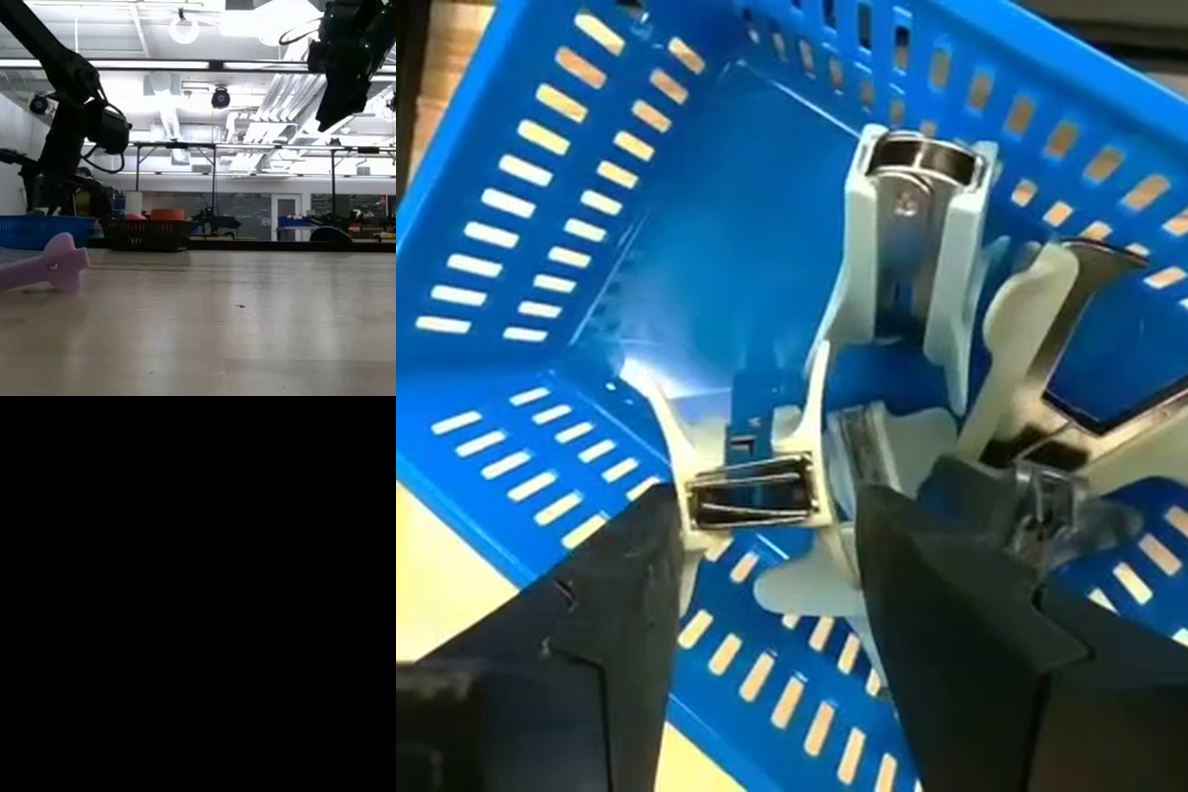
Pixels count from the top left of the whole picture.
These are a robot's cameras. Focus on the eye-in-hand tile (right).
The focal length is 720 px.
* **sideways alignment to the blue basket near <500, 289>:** left 5.2 cm
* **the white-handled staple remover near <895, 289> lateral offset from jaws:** right 2.3 cm
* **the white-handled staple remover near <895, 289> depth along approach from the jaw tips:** 2.5 cm
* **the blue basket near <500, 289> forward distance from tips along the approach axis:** 5.0 cm
